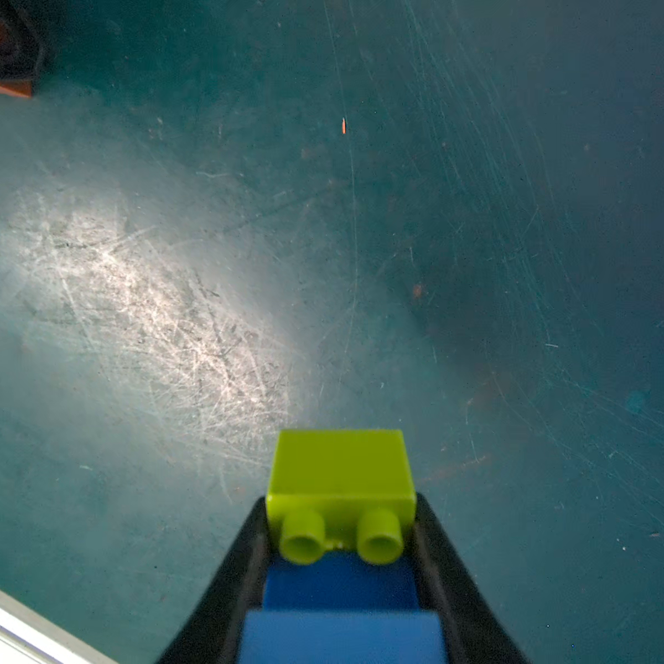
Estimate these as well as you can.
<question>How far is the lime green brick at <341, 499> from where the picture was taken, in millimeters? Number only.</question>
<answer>79</answer>
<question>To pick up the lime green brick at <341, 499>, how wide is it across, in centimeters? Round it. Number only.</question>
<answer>3</answer>
